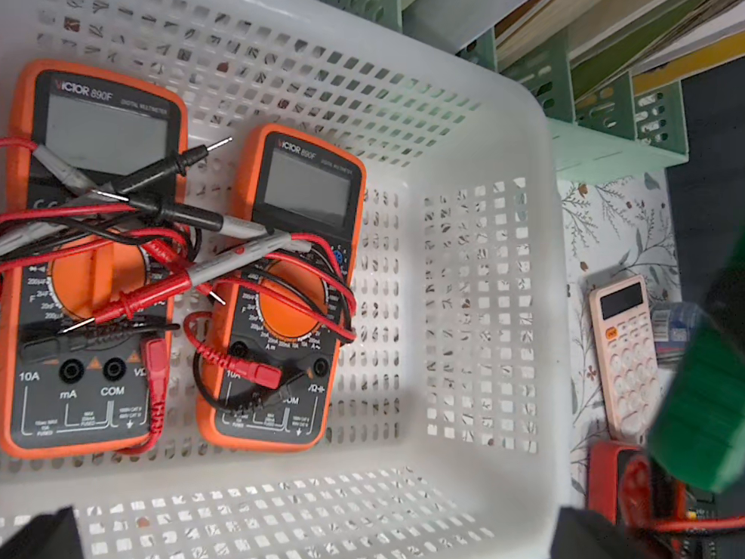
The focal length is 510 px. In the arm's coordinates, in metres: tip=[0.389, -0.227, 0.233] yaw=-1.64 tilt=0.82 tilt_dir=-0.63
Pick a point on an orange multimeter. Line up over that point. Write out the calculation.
Orange multimeter: pixel (71, 403)
Where the gripper would land: (127, 426)
Gap right in the picture ≈ -0.026 m
Gap up in the picture ≈ 0.011 m
Picture right, in the arm's axes = (cos(yaw), sin(yaw)) = (cos(-1.64), sin(-1.64)) = (-0.069, -0.998)
Picture up, in the arm's axes = (-sin(yaw), cos(yaw)) = (0.998, -0.069)
Move = gap right × picture right + gap up × picture up = -0.026 × (-0.069, -0.998) + 0.011 × (0.998, -0.069) = (0.013, 0.025) m
Goal = tip + move = (0.389, -0.227) + (0.013, 0.025) = (0.402, -0.202) m
Distance to move = √(0.013² + 0.025²) = 0.028 m
Lined up before moving (within 0.02 m)? 0.028 ≥ 0.02, so no
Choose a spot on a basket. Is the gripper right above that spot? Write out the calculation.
Basket: pixel (242, 550)
Where the gripper would land: (127, 426)
Gap right in the picture ≈ 0.053 m
Gap up in the picture ≈ -0.054 m
Picture right, in the arm's axes = (cos(yaw), sin(yaw)) = (cos(-1.64), sin(-1.64)) = (-0.069, -0.998)
Picture up, in the arm's axes = (-sin(yaw), cos(yaw)) = (0.998, -0.069)
Move = gap right × picture right + gap up × picture up = 0.053 × (-0.069, -0.998) + (-0.054) × (0.998, -0.069) = (-0.058, -0.049) m
Goal = tip + move = (0.389, -0.227) + (-0.058, -0.049) = (0.331, -0.276) m
Distance to move = √((-0.058)² + (-0.049)²) = 0.076 m
Lined up (within 0.02 m)? 0.076 ≥ 0.02, so no
